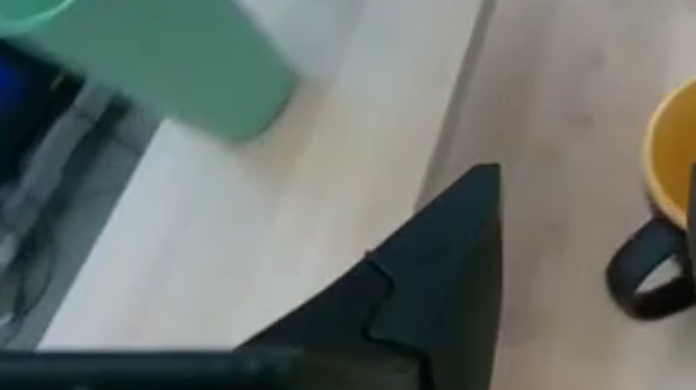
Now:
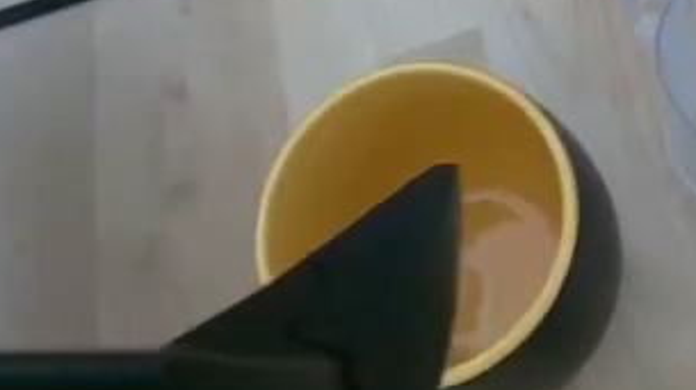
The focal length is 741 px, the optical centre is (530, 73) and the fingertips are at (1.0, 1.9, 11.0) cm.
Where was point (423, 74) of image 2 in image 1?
out of view
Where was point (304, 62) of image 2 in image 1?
[686, 62]
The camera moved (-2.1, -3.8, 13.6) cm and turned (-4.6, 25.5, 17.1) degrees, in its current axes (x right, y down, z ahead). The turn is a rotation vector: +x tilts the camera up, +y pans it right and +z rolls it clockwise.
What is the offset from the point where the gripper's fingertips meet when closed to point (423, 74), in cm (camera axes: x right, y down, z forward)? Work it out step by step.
Match in image 1: out of view, so can't triangulate
Depth by eye ≈ 20.6 cm
Right of the camera = (x - centre x) × depth / focal length = (423 - 530) × 20.6 / 741 = -3.0 cm
Down from the camera = (y - centre y) × depth / focal length = (74 - 73) × 20.6 / 741 = 0.0 cm
Offset = (right, down, depth) - fingertips = (-3.0, 0.0, 20.6) - (1.0, 1.9, 11.0) = (-4.0, -1.9, 9.6) cm
Between the fingers? no
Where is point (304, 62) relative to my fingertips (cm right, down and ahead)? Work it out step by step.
Match in image 1: (686, 62)
Lens distortion: small
With the camera's turn undone = (686, 62) rotated by (4.6, -25.5, -17.1) degrees = (336, 6)
Shift in y = 6 - 62 = -56 px
Pixels from centre = 6 - 73 = -67 px
Depth = (focal length × move down - pixels from centre × move ahead) / shift = (741 × (-3.8) - (-67) × 13.6) / (-56) = (-2815.8 - (-911.2)) / (-56) = -1904.6 / (-56) = 34.0 cm
Right of the camera = (x - centre x) × depth / focal length = (304 - 530) × 34.0 / 741 = -10.4 cm
Down from the camera = (y - centre y) × depth / focal length = (62 - 73) × 34.0 / 741 = -0.5 cm
Offset = (right, down, depth) - fingertips = (-10.4, -0.5, 34.0) - (1.0, 1.9, 11.0) = (-11.4, -2.4, 23.0) cm
Between the fingers? no
